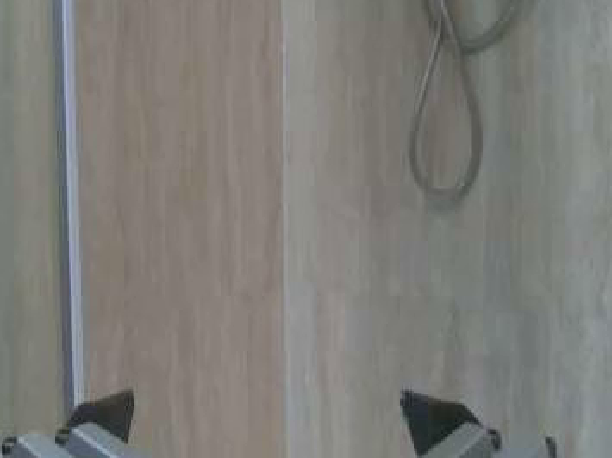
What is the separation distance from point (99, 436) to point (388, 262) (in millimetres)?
987

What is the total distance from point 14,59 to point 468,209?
772 mm

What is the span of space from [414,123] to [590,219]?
316 mm

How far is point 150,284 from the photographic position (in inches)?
39.72

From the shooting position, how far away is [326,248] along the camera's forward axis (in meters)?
1.201

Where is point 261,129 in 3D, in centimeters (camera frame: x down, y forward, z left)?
(-16.2, 122.7, 10.2)

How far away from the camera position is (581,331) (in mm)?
916

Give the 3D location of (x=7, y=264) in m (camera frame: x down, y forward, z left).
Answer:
(0.040, 0.792, 0.447)

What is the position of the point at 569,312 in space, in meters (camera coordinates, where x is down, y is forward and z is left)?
(0.098, 0.925, -0.405)

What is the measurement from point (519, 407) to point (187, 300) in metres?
0.602

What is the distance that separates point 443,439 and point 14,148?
808 millimetres

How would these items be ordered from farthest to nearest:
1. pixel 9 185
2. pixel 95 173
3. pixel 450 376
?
1. pixel 450 376
2. pixel 95 173
3. pixel 9 185

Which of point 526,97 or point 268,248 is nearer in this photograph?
point 526,97

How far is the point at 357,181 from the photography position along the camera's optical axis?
1.157 m

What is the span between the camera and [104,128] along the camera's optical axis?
0.928m

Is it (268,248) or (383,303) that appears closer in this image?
(383,303)

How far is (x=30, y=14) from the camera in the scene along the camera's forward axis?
2.696 ft

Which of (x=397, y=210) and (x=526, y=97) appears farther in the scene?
(x=397, y=210)

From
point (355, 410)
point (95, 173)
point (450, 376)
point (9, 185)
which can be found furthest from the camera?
point (355, 410)

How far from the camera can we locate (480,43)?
100.8 cm

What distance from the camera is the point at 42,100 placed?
83.6 cm

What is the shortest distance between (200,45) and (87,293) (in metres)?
0.433

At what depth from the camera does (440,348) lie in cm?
105.1
